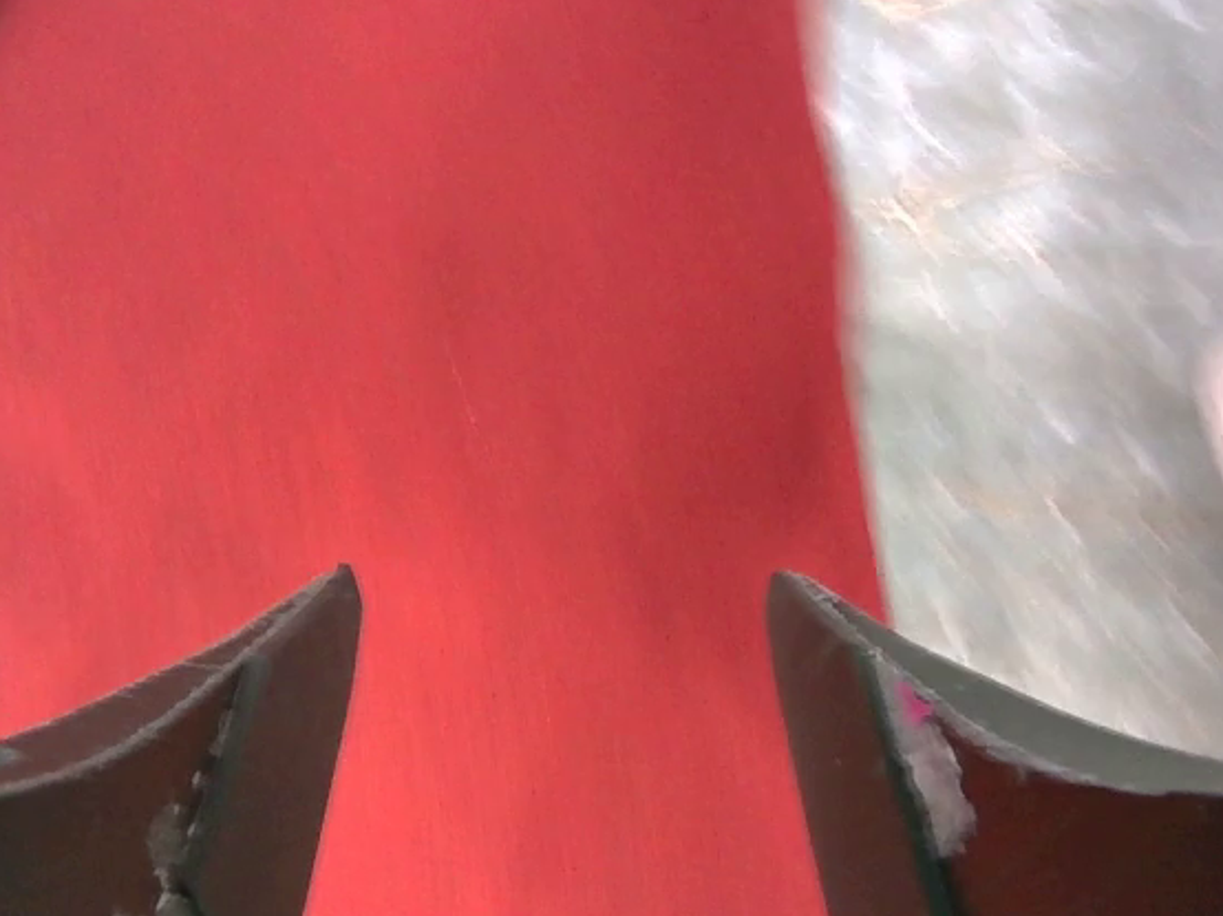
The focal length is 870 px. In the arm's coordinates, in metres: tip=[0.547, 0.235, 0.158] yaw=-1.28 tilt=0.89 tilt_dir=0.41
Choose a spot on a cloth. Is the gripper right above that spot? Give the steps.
Cloth: pixel (407, 261)
Where the gripper would land: (621, 545)
Offset right in the picture ~ -0.071 m
Offset up in the picture ~ 0.094 m
Picture right, in the arm's axes = (cos(yaw), sin(yaw)) = (cos(-1.28), sin(-1.28)) = (0.287, -0.958)
Picture up, in the arm's axes = (-sin(yaw), cos(yaw)) = (0.958, 0.287)
Move = offset right * picture right + offset up * picture up = -0.071 * (0.287, -0.958) + 0.094 * (0.958, 0.287) = (0.070, 0.095) m
Target = tip + move = (0.547, 0.235) + (0.070, 0.095) = (0.617, 0.330) m
Length of the move = sqrt(0.070**2 + 0.095**2) = 0.118 m
Lined up (within 0.02 m)? 0.118 >= 0.02, so no
